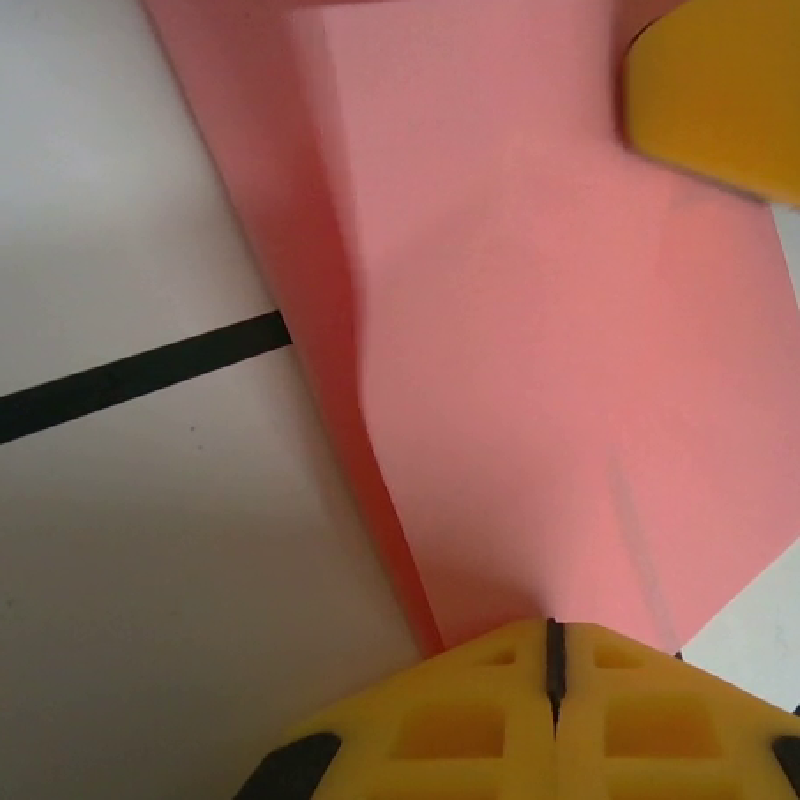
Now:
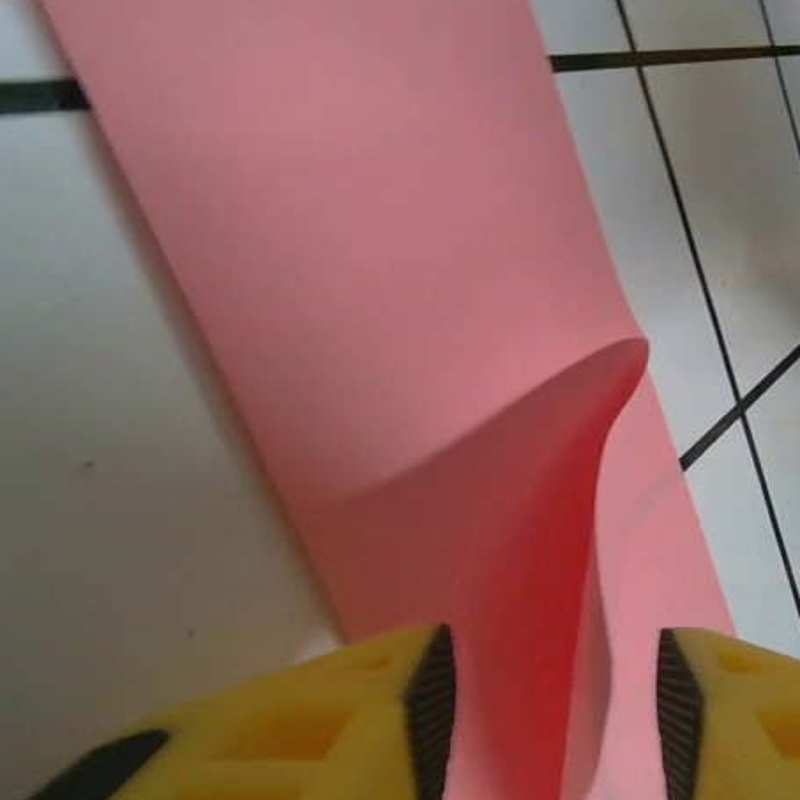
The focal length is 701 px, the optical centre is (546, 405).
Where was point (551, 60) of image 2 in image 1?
out of view
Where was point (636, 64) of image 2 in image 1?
out of view
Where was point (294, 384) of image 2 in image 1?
out of view
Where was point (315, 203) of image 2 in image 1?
out of view
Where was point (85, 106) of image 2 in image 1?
out of view
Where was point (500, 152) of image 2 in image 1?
out of view
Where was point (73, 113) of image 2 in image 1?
out of view
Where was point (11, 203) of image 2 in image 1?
out of view
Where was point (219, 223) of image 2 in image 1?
out of view
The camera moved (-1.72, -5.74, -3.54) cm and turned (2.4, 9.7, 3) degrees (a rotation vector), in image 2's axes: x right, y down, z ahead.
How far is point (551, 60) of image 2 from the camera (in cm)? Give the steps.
In image 1: out of view, so can't triangulate
Estimated depth: about 15.6 cm
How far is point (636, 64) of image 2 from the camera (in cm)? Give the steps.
In image 1: out of view, so can't triangulate
Estimated depth: about 18.2 cm
